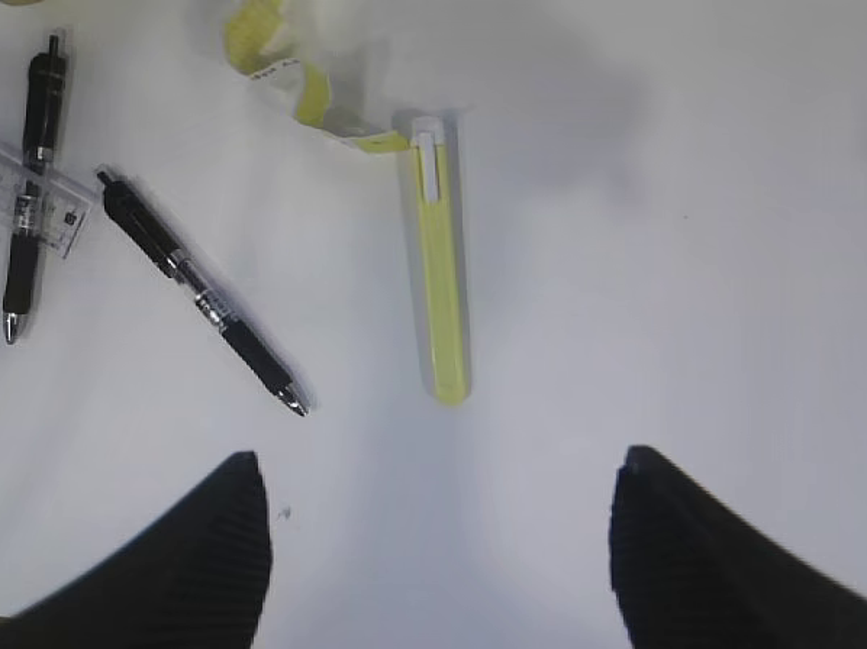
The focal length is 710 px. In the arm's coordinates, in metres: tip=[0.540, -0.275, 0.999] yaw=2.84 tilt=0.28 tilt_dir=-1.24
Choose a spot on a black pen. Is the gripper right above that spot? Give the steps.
Black pen: at (125, 209)
Spot straight below the gripper: (502, 287)
Error right in the image ≈ -0.175 m
Error up in the image ≈ 0.034 m
Image right, in the arm's axes = (cos(yaw), sin(yaw)) = (cos(2.84), sin(2.84)) = (-0.955, 0.297)
Image up, in the arm's axes = (-sin(yaw), cos(yaw)) = (-0.297, -0.955)
Move = error right × image right + error up × image up = -0.175 × (-0.955, 0.297) + 0.034 × (-0.297, -0.955) = (0.157, -0.084) m
Goal = tip + move = (0.540, -0.275) + (0.157, -0.084) = (0.697, -0.359) m
Length of the move = √(0.157² + (-0.084)²) = 0.178 m
Lined up (within 0.02 m)? 0.178 ≥ 0.02, so no
